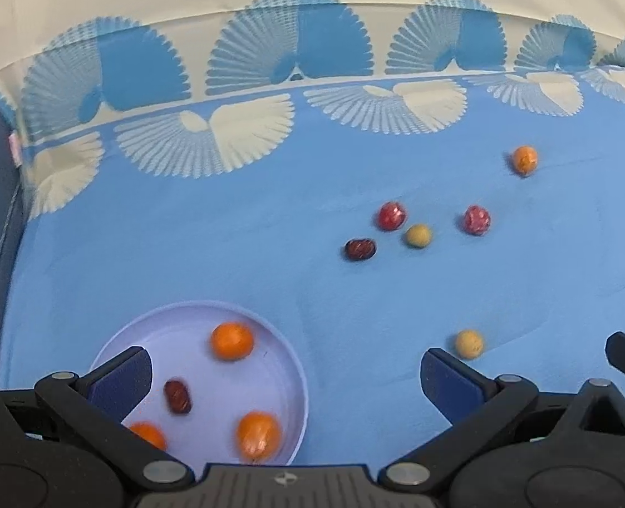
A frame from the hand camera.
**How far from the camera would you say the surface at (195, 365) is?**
35.1cm.

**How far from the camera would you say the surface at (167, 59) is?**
53.5cm.

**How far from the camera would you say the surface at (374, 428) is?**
32.1cm.

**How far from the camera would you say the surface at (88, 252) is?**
44.8cm.

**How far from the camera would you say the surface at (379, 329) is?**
38.3cm.

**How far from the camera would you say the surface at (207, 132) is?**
57.9cm.

